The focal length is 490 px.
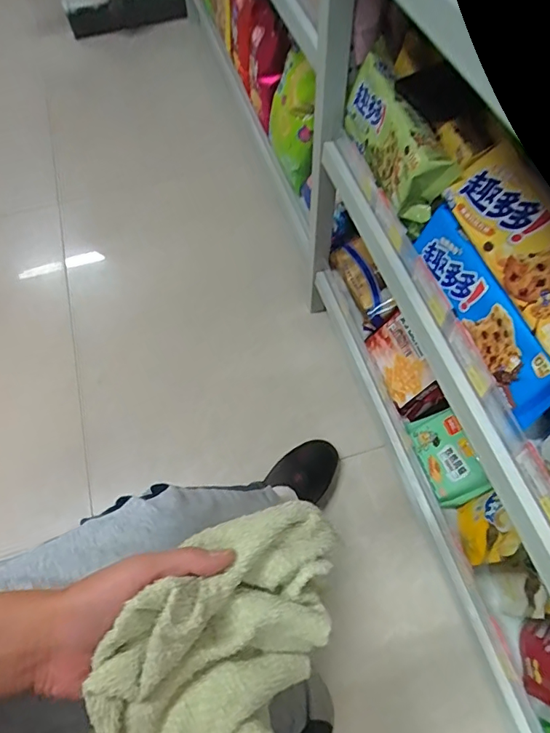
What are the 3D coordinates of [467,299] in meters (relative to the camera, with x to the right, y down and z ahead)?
(0.181, -0.063, 0.456)

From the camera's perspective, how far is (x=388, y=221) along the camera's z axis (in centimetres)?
53.9

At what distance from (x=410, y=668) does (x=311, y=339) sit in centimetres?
56.4

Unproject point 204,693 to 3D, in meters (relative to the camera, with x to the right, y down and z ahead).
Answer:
(-0.041, 0.188, 0.279)

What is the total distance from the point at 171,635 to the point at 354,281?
0.641 meters

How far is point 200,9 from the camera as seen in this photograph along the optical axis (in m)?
1.236

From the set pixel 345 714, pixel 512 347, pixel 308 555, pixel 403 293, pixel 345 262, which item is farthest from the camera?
pixel 345 262

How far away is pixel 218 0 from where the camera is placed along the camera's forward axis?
1.086 metres

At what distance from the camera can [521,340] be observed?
406mm

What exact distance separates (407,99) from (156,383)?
0.694 m

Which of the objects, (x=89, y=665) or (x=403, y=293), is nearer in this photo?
(x=89, y=665)

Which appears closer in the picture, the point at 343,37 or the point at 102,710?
the point at 102,710

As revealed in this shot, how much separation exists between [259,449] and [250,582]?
1.774 ft

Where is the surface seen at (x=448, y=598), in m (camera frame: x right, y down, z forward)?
(0.256, 0.343, 0.715)

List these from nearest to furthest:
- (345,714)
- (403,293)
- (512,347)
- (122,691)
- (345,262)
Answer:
(122,691) < (512,347) < (403,293) < (345,714) < (345,262)

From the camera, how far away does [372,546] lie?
74.8 cm

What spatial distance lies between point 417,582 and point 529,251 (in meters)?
0.531

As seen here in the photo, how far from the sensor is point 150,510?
36.1cm

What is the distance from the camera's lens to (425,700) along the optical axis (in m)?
0.671

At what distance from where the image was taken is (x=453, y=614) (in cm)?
70.7

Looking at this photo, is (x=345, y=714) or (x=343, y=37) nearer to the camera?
(x=343, y=37)

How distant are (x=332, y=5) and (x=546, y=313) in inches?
15.35

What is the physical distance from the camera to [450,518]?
658mm
